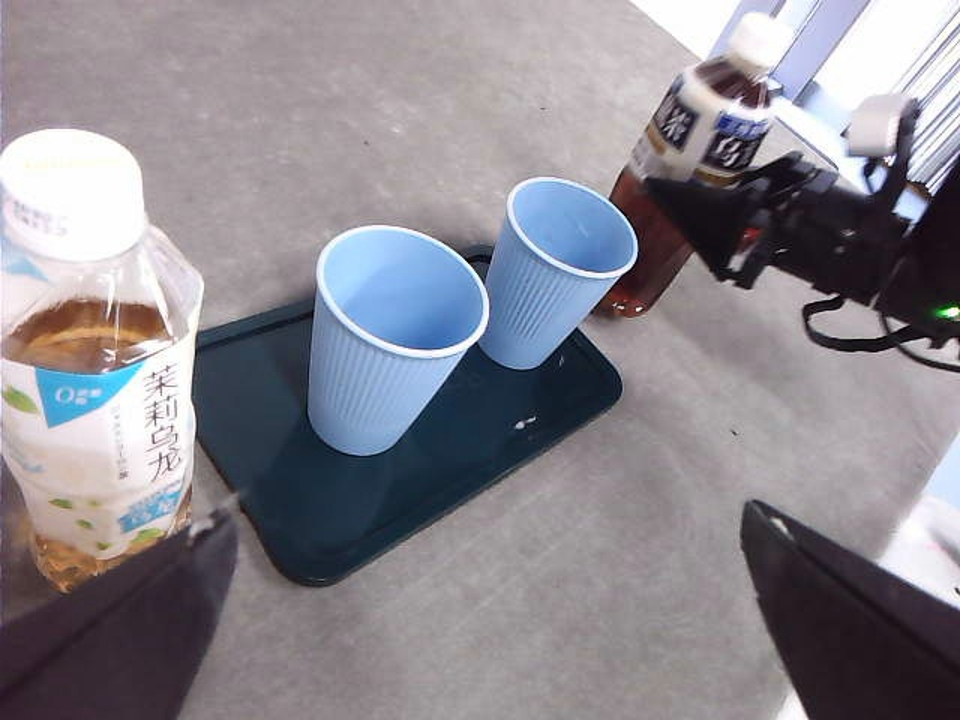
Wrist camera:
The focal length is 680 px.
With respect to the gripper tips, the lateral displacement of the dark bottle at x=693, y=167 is 12.3 centimeters to the right.
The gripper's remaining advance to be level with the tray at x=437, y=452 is 24.6 centimeters.
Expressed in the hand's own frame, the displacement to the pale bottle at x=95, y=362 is 10.5 centimeters to the left, 0.8 centimeters up and 6.3 centimeters forward.
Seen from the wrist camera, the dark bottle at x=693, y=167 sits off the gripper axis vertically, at 3.6 centimeters up.
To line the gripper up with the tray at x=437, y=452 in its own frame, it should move 3.2 centimeters to the left and 11.6 centimeters down.
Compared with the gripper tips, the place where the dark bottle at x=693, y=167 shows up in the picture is higher.
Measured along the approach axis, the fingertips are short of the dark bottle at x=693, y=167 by 33.0 centimeters.
